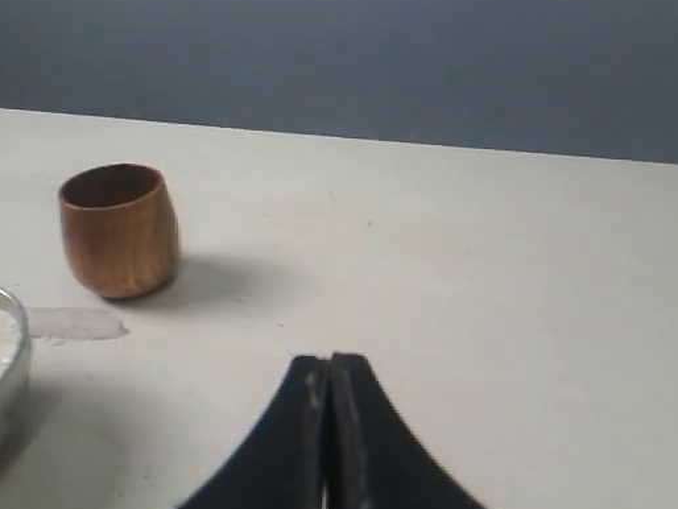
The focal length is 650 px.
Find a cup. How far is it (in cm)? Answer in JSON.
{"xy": [120, 230], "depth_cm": 40.8}
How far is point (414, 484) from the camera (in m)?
0.076
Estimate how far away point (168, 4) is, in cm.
83.0
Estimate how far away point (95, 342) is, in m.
0.413
